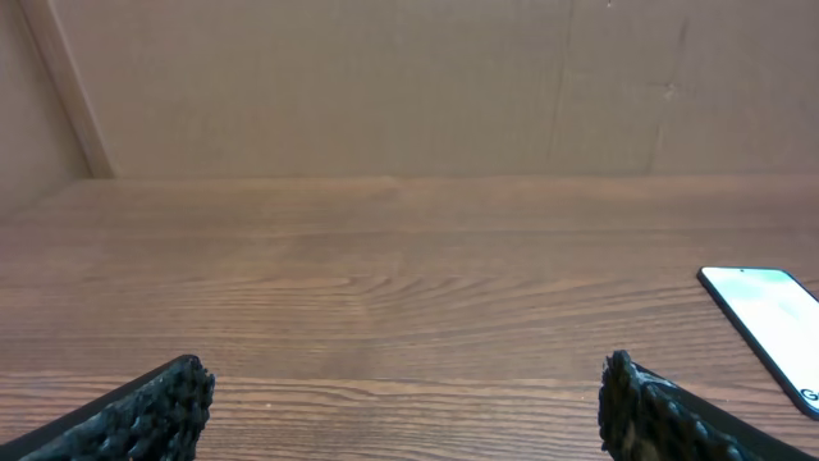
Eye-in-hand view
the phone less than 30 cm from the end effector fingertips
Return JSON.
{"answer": false}

